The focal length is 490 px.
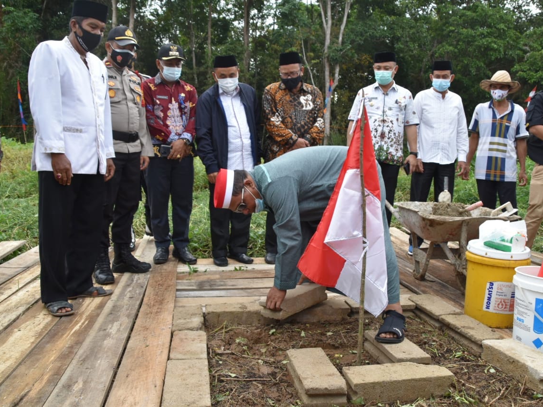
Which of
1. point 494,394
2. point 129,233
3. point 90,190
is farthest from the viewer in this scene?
point 129,233

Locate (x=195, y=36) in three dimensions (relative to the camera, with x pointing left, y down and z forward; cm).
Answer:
(496, -1089, 3216)

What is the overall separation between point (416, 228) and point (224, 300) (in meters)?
1.70

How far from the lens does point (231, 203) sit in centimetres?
300

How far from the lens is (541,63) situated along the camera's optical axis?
20.6 m

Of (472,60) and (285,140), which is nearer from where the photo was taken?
(285,140)

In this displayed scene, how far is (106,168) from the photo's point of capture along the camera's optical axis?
3820mm

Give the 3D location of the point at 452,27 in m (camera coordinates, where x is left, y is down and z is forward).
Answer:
(-8.32, -8.09, 22.58)

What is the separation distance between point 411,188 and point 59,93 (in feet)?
11.6

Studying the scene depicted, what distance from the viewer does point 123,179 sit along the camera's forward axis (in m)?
4.38

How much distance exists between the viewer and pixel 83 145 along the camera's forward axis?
3.51 meters

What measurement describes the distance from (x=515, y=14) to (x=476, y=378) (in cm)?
2744

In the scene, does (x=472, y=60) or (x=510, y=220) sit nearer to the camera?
(x=510, y=220)

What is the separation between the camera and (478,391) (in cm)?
253

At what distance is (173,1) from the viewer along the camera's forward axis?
30.7m

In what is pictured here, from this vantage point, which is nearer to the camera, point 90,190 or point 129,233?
point 90,190

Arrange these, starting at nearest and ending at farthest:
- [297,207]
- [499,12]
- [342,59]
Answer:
[297,207] < [499,12] < [342,59]

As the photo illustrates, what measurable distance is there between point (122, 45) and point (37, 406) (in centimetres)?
312

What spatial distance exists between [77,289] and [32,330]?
67cm

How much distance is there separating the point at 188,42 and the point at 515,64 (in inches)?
773

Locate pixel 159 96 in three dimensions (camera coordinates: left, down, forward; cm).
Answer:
(105, -101, 468)

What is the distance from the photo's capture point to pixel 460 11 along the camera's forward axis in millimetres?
22884

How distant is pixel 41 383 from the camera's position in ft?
8.06
